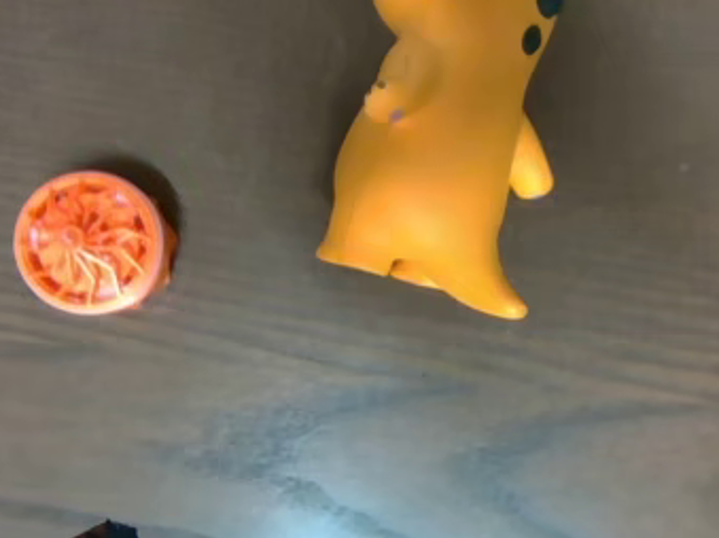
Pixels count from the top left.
I'm wondering whether the small orange disc is less wide than 2.1 cm.
Answer: No
Estimate the distance between the camera and the small orange disc. Reply in plain English.
Answer: I'd estimate 24.5 cm.
